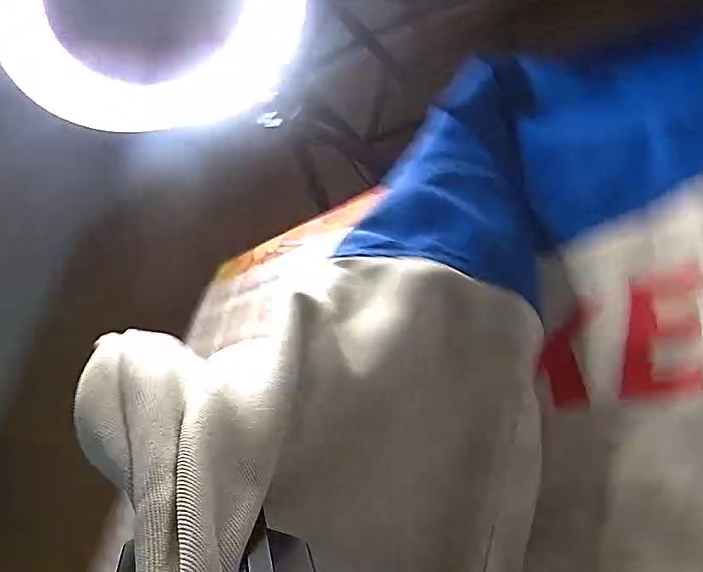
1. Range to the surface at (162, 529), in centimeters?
8.2 cm.
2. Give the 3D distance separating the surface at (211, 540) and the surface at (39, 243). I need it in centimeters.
256.9 cm.
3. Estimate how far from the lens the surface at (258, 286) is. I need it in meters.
0.441 m.
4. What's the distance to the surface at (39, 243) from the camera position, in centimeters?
218.3 cm.
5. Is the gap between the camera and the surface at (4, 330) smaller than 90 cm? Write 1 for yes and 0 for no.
0
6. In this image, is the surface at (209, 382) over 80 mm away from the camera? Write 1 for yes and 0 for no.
1
